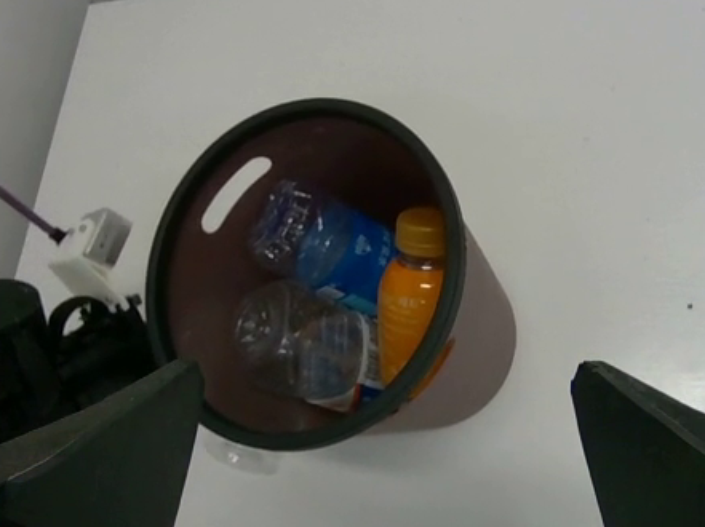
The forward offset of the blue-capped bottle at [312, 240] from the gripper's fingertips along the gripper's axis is 205 millimeters.
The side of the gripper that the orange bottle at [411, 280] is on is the right.
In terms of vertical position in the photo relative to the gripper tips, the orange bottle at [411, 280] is further up.
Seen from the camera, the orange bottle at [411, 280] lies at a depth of 384 millimeters.
